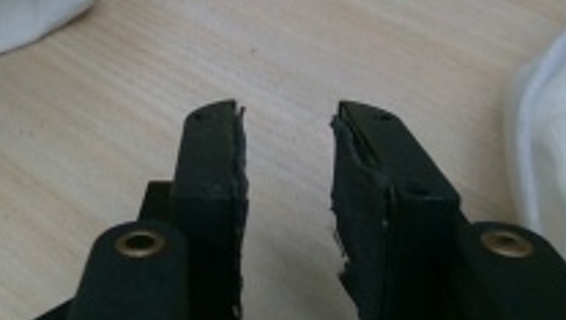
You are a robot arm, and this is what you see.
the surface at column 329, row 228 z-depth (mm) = 130
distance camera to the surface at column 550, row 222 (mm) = 114
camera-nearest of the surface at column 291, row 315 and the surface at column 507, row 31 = surface at column 291, row 315
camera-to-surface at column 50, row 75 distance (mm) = 147
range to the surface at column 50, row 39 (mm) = 152
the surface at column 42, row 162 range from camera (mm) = 137
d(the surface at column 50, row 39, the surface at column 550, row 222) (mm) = 125
